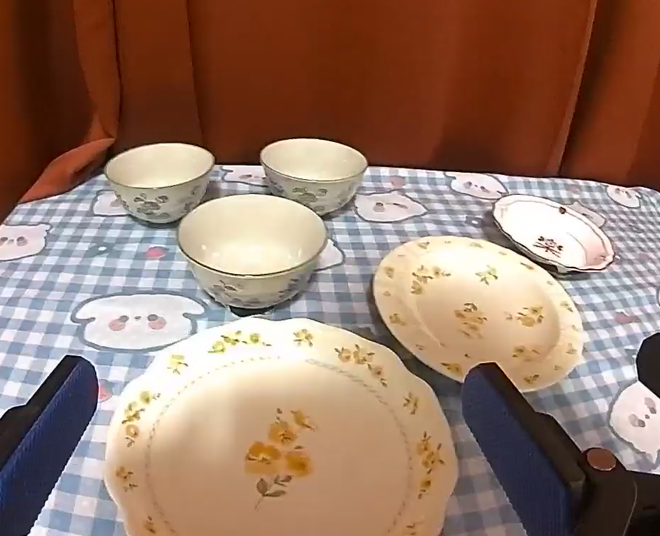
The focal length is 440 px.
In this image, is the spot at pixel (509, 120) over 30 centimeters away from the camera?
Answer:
yes
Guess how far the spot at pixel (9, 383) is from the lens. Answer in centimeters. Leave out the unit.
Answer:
27.9
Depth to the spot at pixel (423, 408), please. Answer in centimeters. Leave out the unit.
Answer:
28.9
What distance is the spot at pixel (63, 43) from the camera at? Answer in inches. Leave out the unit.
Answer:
19.5
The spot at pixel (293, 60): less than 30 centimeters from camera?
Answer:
no
